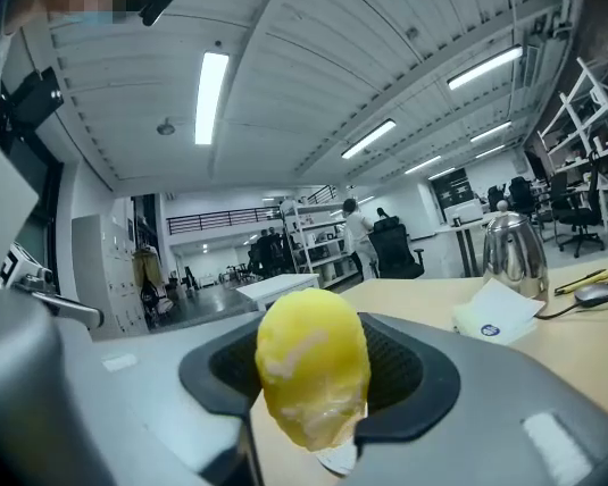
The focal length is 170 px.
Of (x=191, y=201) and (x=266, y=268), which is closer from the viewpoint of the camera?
(x=266, y=268)

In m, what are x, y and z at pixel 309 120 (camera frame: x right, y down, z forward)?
(0.055, -1.851, 2.243)

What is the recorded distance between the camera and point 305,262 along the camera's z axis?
3761 millimetres

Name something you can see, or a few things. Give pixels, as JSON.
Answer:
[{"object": "corn cob", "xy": [310, 367]}, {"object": "plate", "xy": [340, 459]}]

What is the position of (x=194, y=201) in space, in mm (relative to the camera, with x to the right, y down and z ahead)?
(-4253, -1536, 6029)

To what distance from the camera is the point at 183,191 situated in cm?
302.7

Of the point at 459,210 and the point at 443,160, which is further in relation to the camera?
the point at 443,160

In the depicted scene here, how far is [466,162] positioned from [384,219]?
3.928 meters

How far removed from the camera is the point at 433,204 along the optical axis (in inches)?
161.46

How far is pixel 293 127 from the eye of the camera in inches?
91.74

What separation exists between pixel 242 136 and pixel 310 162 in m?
1.567

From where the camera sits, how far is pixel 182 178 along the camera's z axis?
2844 millimetres

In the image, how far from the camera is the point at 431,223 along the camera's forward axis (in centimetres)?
391.0

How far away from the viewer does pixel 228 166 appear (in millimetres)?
2951

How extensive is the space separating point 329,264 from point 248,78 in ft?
10.634

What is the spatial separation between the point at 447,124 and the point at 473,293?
405.9 centimetres

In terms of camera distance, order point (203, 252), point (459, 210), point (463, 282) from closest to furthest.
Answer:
1. point (463, 282)
2. point (459, 210)
3. point (203, 252)

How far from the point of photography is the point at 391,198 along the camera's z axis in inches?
180.82
